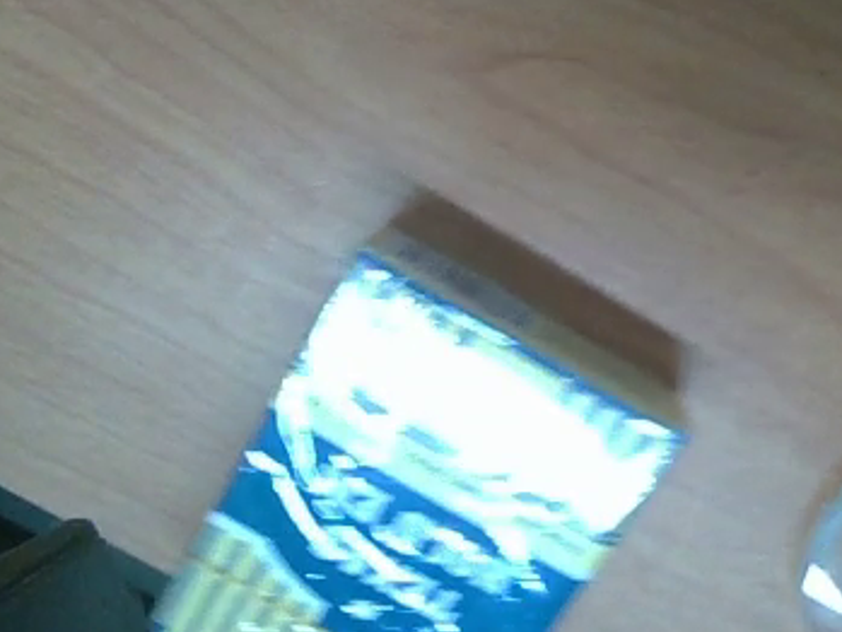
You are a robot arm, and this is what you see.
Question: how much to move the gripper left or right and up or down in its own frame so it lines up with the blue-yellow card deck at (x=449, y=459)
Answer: Move 0.022 meters left and 0.035 meters down.

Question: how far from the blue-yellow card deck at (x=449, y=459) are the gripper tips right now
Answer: It measures 0.074 meters.

